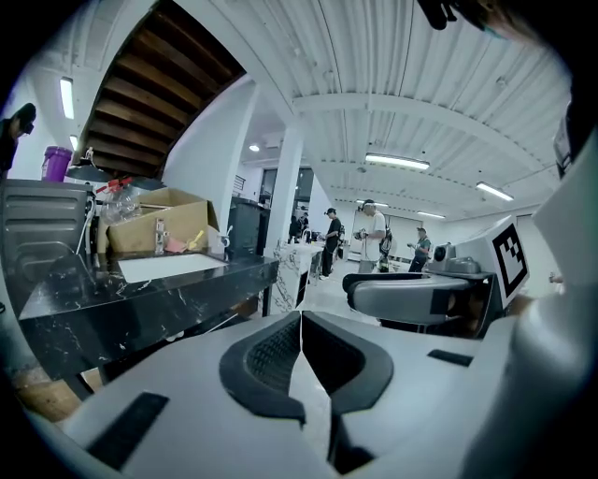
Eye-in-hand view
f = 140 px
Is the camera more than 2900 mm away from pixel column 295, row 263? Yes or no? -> No.
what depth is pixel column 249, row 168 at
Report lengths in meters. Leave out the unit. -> 4.313
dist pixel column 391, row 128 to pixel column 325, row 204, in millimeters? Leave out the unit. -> 2699
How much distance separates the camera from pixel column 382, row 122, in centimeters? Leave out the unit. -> 159.6
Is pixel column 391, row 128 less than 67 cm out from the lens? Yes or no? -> No.
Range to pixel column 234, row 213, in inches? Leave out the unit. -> 56.4
